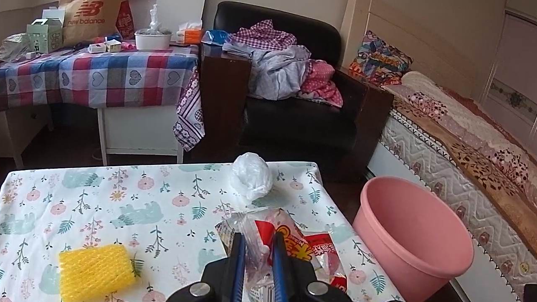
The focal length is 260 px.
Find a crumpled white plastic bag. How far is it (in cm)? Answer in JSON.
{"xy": [251, 179], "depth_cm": 34.2}
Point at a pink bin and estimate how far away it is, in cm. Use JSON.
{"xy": [412, 239], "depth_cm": 44.8}
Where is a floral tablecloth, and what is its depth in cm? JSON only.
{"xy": [94, 202], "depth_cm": 28.9}
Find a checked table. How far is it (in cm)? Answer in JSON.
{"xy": [94, 77], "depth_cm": 76.4}
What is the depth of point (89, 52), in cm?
79.6
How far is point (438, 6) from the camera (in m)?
1.476
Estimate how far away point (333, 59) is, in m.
1.478
